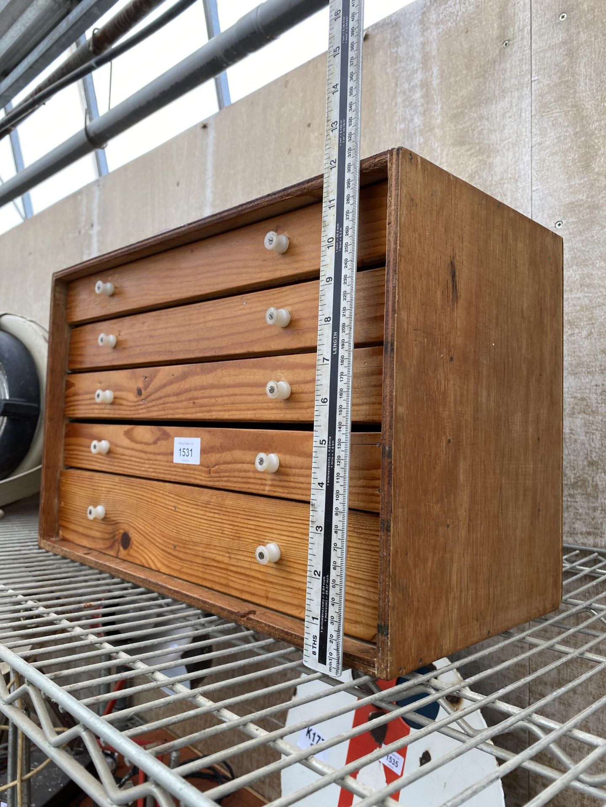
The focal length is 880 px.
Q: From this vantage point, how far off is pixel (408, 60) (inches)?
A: ~38.9 inches
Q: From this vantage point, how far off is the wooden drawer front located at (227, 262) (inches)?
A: ~28.3 inches
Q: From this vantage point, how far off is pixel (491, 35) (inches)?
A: ~35.6 inches
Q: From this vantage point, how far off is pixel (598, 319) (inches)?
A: ~31.8 inches
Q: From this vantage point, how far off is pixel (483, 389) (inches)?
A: ~24.9 inches
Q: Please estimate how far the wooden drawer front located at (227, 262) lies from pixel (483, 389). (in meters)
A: ~0.235 meters
